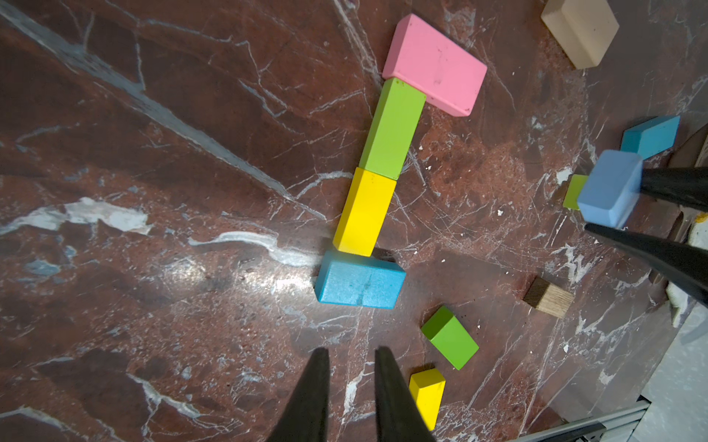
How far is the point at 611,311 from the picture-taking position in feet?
1.168

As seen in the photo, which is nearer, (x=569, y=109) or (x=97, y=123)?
(x=97, y=123)

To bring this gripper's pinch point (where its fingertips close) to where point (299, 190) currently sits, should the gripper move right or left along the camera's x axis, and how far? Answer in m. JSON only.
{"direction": "left", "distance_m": 0.032}

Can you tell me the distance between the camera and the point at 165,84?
11.4cm

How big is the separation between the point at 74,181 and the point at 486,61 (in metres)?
0.241

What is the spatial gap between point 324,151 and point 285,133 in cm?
2.4

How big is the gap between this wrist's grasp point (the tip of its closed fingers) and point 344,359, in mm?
120

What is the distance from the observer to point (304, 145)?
143 mm

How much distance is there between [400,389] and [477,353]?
0.802ft

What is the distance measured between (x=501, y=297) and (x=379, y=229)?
0.573 ft

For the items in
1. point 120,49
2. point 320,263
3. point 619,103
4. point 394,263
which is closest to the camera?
point 120,49

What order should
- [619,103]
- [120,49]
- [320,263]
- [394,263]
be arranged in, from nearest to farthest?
[120,49], [320,263], [394,263], [619,103]

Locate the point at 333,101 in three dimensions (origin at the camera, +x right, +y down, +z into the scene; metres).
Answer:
(-0.011, -0.064, 0.142)

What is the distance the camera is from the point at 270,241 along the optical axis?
152 mm

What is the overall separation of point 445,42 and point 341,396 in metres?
0.254

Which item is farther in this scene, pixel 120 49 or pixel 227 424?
pixel 227 424

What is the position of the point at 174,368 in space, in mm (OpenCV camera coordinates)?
(-111, 86, 154)

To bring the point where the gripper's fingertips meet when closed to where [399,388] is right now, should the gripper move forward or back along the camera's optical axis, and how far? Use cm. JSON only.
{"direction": "back", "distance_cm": 2.3}

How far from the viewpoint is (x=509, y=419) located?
0.339m

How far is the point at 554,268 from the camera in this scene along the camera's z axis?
0.889 ft

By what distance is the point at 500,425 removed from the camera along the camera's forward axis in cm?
33.5

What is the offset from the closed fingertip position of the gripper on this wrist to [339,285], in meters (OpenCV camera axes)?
(-0.009, -0.011, 0.067)

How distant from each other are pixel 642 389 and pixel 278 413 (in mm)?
767

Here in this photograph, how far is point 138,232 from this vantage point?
0.127 metres

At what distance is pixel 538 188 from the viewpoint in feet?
0.737

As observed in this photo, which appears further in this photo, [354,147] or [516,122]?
[516,122]

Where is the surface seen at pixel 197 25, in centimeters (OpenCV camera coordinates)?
(-7.0, -8.3, 11.2)
